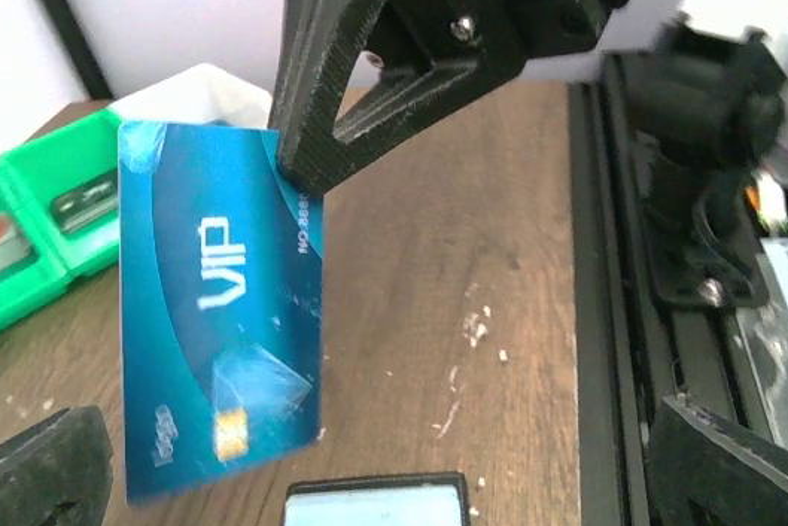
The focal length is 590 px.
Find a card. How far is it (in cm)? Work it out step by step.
Location: (222, 240)
Edge pixels: (221, 127), (221, 477)
Apparent size = 477 - 127 = 350 px
Physical size ~ 8.3 cm
Depth = focal length * physical size / apparent size = 590 * 8.3 / 350 = 14.0 cm
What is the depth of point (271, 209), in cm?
14.3
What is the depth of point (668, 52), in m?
0.37
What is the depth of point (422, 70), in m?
0.18
